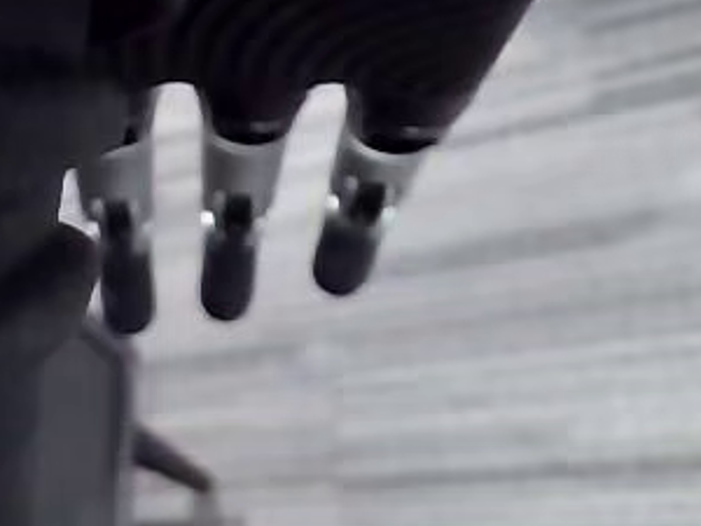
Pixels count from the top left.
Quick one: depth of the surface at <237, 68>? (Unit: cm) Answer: 9.4 cm.
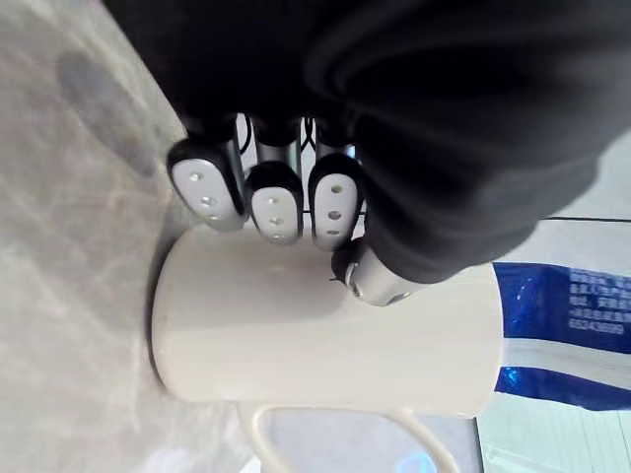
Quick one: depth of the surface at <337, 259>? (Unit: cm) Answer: 12.0 cm.
